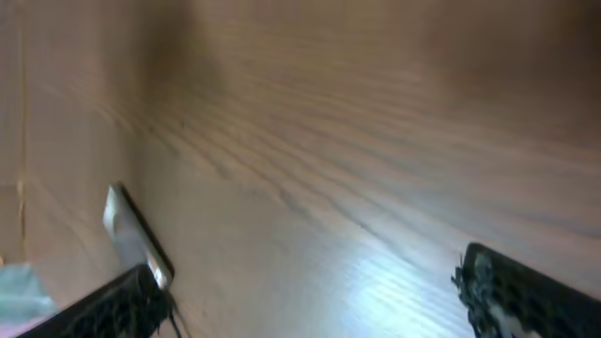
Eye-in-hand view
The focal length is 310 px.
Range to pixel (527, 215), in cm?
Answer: Roughly 15 cm from the viewpoint.
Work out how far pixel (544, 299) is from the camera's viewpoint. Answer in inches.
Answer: Close to 3 in.
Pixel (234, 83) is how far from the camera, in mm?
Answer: Estimated at 272 mm.
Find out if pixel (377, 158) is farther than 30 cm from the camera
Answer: no
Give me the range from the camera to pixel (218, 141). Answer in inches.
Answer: Approximately 11 in.
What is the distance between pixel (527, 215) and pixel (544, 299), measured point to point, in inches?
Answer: Estimated: 4 in.
